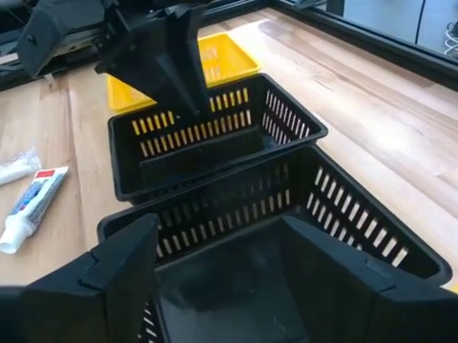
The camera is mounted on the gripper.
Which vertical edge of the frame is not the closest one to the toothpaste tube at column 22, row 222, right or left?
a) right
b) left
a

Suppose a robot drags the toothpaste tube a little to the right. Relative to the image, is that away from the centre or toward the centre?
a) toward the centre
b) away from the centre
a

